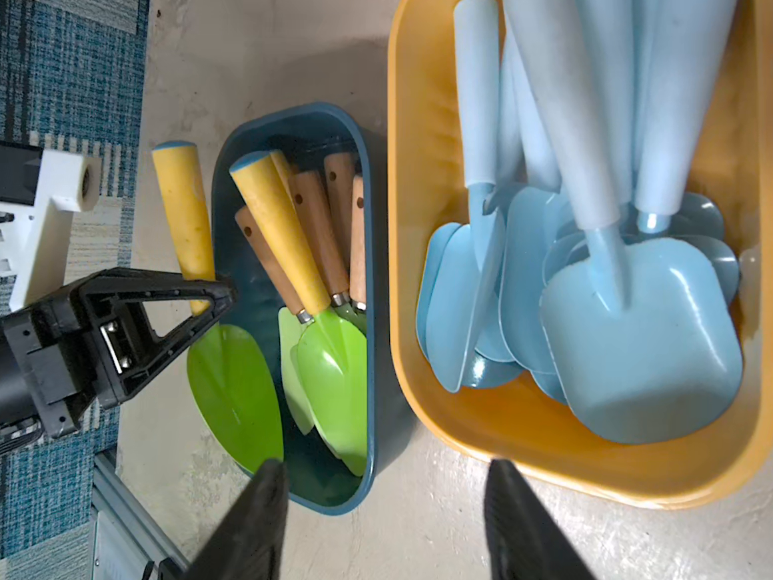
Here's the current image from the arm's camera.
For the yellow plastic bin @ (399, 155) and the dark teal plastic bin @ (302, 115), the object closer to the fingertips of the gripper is the yellow plastic bin.
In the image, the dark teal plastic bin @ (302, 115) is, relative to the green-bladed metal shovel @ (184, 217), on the right.
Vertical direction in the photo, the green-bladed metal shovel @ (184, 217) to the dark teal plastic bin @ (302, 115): up.
